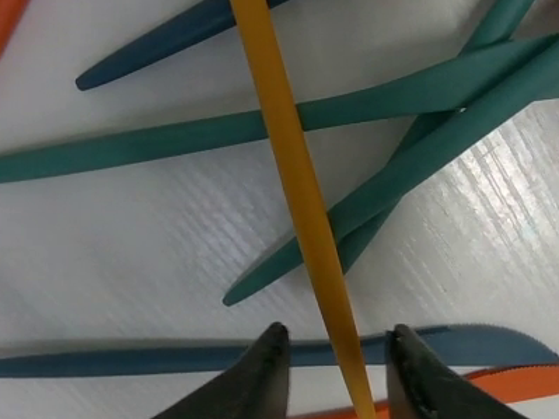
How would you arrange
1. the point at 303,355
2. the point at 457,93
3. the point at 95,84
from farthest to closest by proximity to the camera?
the point at 303,355
the point at 95,84
the point at 457,93

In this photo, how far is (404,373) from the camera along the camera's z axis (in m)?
0.107

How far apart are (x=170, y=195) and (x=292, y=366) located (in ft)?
0.209

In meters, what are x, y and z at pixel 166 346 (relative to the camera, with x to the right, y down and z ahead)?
(-0.035, 0.043, 0.175)

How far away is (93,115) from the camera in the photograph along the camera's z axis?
149mm

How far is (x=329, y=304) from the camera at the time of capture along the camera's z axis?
0.452 ft

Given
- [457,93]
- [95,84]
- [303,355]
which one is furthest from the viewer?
[303,355]

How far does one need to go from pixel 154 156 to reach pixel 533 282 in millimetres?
110

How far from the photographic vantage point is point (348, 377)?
14.6 centimetres

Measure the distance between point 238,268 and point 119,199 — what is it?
38 mm

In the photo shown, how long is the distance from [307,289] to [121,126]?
6.7 cm

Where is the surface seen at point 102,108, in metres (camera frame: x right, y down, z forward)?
(-0.044, -0.025, 0.148)

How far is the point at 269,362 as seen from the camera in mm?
113

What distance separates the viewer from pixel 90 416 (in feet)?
0.624

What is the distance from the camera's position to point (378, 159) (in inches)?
5.63

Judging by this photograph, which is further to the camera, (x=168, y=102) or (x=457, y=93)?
(x=168, y=102)

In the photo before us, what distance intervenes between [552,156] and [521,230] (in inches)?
0.86

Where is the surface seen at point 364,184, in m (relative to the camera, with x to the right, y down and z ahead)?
(0.021, -0.006, 0.137)

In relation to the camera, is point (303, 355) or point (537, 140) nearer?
point (537, 140)

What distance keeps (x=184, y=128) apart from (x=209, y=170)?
0.048 ft

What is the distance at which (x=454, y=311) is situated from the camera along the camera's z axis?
6.21 inches

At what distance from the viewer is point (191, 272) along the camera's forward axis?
16.3 cm
